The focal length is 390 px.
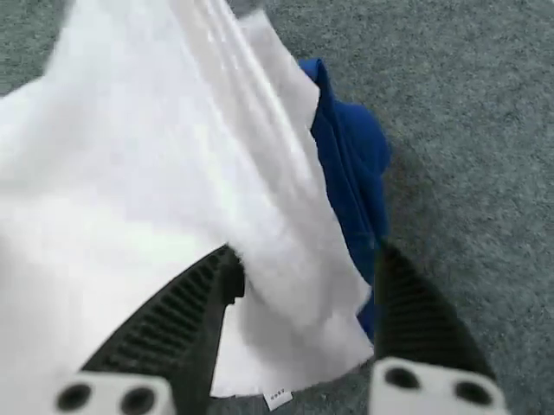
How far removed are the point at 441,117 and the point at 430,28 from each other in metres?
0.072

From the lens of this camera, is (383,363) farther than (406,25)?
No

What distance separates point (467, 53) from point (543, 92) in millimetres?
59

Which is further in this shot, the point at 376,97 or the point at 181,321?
the point at 376,97

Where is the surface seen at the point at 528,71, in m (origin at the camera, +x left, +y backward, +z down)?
(-0.185, -0.283, -0.094)

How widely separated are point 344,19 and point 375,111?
0.076 metres

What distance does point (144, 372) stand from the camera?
8.1 centimetres

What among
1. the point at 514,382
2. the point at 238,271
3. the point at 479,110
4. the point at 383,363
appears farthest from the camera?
the point at 479,110

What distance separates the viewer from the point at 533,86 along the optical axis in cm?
28.0

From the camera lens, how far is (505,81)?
0.280 meters

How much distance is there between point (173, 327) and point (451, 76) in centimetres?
26.9

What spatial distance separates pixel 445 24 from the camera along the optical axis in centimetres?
29.3

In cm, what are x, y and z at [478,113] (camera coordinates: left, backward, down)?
(-14.3, -27.4, -6.2)

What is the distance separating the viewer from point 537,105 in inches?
10.85

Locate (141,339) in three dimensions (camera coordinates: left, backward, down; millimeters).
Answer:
(29, -89, 31)

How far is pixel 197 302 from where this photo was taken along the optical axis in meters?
0.102

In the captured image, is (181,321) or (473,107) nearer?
(181,321)

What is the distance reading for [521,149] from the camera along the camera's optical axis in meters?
0.267

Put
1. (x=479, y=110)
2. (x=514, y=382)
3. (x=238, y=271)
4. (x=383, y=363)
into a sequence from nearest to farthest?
(x=383, y=363)
(x=238, y=271)
(x=514, y=382)
(x=479, y=110)

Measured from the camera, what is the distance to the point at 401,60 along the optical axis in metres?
0.284

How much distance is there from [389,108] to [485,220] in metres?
0.097

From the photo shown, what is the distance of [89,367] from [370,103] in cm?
24.4

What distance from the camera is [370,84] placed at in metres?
0.279
